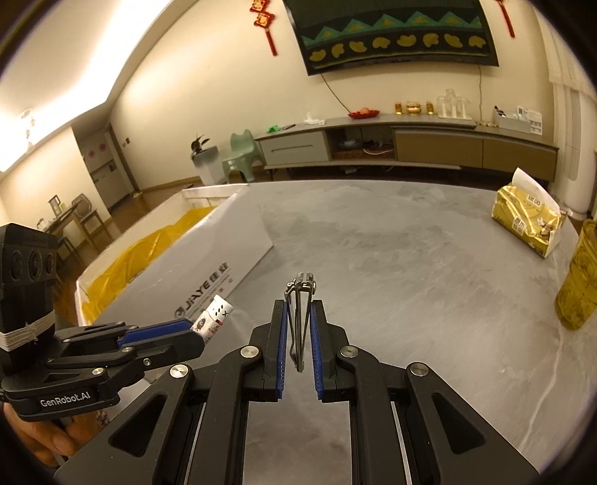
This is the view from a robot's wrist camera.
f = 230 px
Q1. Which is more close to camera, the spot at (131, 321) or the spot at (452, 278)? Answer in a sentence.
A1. Pretty sure it's the spot at (131, 321).

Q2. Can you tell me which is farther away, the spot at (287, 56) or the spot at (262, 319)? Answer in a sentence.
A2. It would be the spot at (287, 56).

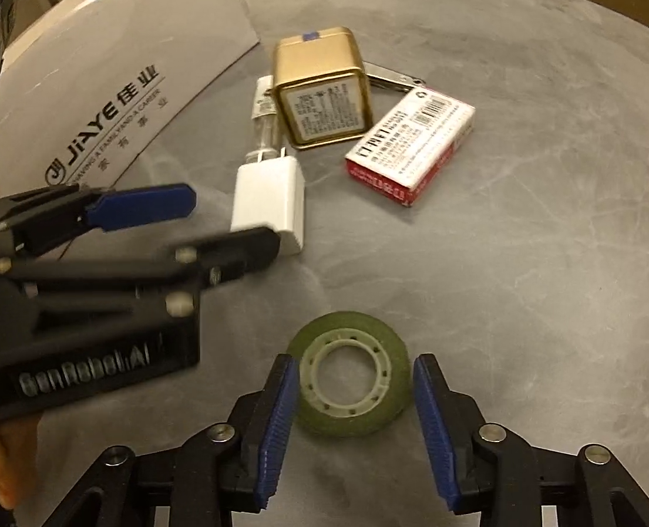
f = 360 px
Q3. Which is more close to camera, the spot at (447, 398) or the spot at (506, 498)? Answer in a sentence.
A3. Pretty sure it's the spot at (506, 498).

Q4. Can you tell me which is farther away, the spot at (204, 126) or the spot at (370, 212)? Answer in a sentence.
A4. It would be the spot at (204, 126).

